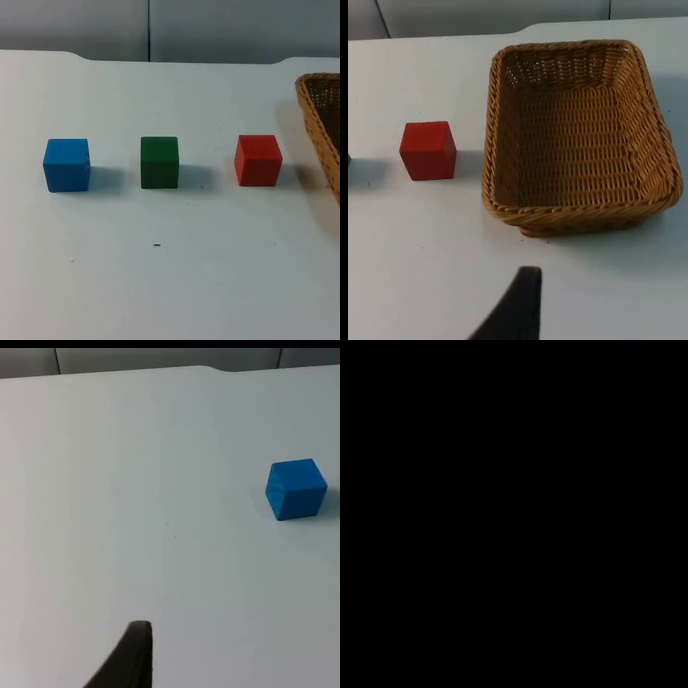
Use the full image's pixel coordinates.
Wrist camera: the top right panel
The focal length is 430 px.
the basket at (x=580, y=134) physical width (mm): 200
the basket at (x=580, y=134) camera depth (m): 0.557
